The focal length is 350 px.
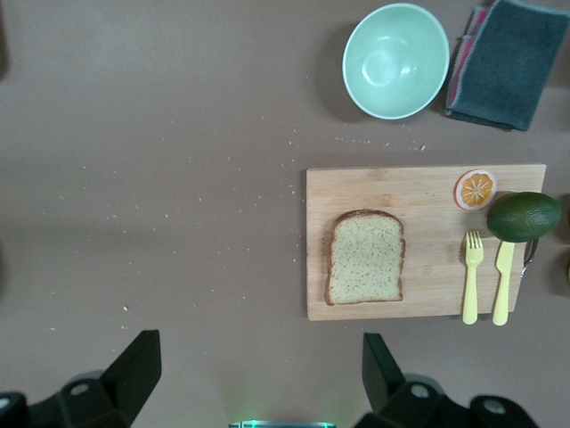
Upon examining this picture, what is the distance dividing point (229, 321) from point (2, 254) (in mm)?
351

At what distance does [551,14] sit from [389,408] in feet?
1.695

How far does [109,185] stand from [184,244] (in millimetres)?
133

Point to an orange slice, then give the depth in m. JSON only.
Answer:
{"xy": [476, 187], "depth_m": 0.470}

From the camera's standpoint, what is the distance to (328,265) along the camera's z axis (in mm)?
506

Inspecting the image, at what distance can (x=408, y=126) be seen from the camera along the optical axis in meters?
0.460

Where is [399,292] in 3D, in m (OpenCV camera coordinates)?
(0.167, 0.115, 0.512)

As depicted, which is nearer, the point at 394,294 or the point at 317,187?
the point at 317,187

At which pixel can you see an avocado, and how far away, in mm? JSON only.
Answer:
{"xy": [525, 217], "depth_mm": 428}

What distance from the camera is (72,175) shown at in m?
0.470

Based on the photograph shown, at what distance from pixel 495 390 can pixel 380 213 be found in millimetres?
425

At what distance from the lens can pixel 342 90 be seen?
444 millimetres

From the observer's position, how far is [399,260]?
0.493m

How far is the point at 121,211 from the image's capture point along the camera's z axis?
19.23 inches

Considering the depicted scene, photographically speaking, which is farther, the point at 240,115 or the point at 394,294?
the point at 394,294

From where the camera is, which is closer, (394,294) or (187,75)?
(187,75)

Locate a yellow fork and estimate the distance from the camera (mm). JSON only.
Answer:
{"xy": [472, 277], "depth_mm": 516}

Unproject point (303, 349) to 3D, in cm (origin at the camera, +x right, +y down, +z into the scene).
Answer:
(2.7, 22.3, 57.4)

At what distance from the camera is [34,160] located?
1.516ft

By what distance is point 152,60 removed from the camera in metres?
0.426
